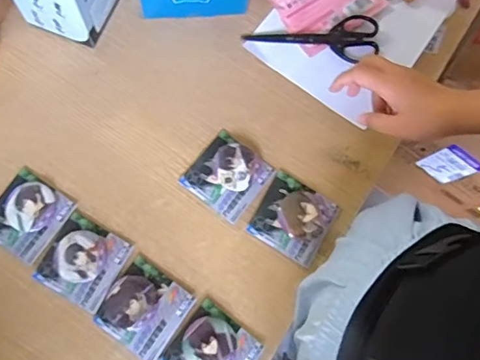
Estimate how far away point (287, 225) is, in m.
0.565
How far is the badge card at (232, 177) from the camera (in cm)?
58.8
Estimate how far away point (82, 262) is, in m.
0.549
